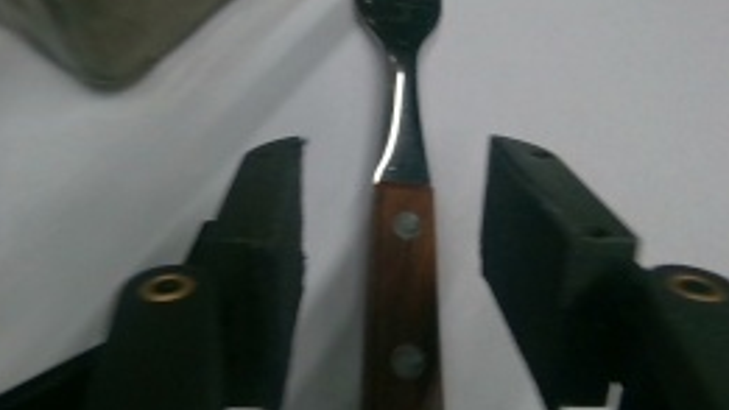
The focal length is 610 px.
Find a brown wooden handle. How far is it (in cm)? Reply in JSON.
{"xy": [400, 341], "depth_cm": 11.1}
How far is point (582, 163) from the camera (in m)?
0.146
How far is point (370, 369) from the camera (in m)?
0.108
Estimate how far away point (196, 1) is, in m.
0.148
